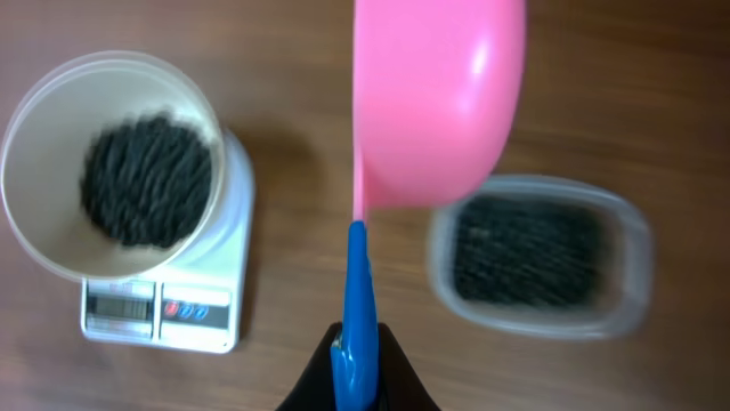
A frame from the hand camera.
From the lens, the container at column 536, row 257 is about 30.8 centimetres away.
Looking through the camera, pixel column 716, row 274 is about 35.2 centimetres away.
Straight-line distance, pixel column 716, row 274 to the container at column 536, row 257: 20.1 centimetres.
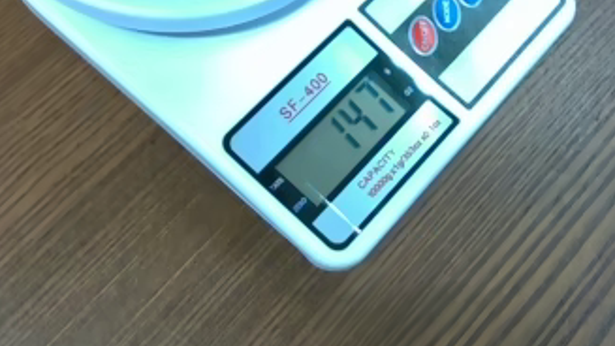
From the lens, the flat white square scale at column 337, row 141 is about 21.3 centimetres away.
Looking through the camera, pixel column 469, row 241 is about 22.3 centimetres away.
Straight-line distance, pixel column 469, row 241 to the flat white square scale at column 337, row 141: 6.2 centimetres.
